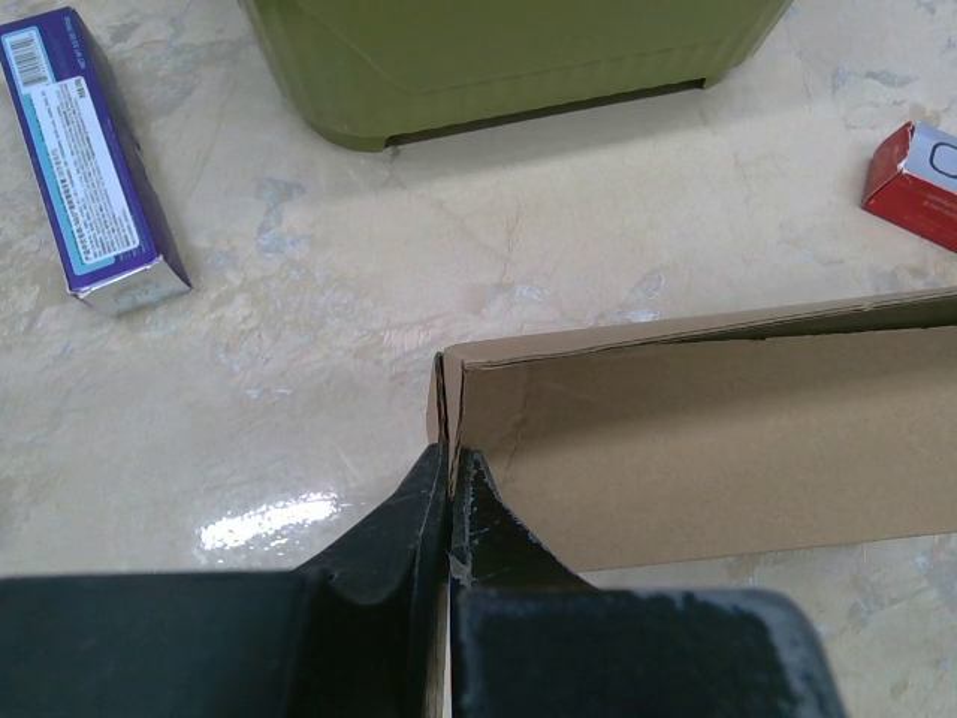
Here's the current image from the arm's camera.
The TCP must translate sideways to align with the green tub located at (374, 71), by 5 cm to the left.
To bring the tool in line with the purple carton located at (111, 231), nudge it left.
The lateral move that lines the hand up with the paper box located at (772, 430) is 9 cm to the right.
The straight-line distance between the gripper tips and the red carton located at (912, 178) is 38 cm.
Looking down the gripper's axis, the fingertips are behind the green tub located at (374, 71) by 24 cm.
